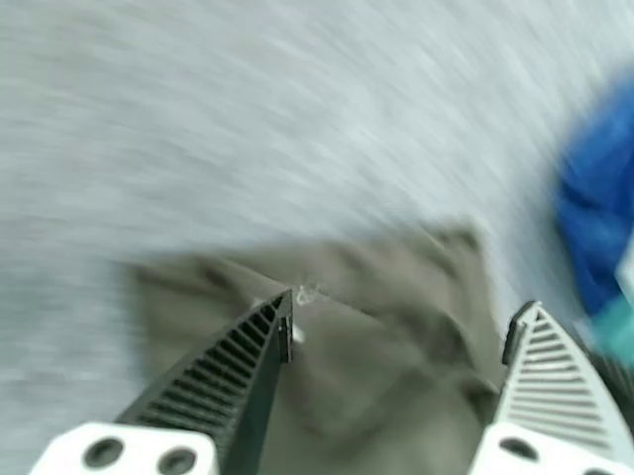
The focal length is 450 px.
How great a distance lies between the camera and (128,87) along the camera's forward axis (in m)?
0.227

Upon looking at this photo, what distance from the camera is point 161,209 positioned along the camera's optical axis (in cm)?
22.8

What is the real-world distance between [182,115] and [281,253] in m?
0.088

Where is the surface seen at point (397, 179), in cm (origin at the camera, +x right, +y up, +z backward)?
(5.0, 3.0, -25.5)

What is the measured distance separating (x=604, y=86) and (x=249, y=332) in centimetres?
29.0

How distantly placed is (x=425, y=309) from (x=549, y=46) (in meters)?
0.179

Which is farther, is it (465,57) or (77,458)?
(465,57)

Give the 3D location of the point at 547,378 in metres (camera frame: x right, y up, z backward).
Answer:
(0.048, -0.029, -0.091)

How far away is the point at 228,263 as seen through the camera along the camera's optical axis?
23.4cm

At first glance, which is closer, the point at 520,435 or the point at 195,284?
the point at 520,435

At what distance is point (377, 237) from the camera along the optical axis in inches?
9.92

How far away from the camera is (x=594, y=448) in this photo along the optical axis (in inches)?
2.90

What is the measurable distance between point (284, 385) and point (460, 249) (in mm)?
125

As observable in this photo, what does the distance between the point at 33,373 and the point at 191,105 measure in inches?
5.94

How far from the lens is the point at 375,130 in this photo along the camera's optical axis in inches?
9.96

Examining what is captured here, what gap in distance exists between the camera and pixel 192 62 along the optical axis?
233mm

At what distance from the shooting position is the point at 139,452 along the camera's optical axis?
2.69 inches

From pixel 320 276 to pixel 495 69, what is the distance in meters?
0.162

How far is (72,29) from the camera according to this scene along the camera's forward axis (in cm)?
22.3

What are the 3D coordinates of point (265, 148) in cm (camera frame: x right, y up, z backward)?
(-2.3, 4.5, -24.0)

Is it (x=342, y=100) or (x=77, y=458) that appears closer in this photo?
(x=77, y=458)
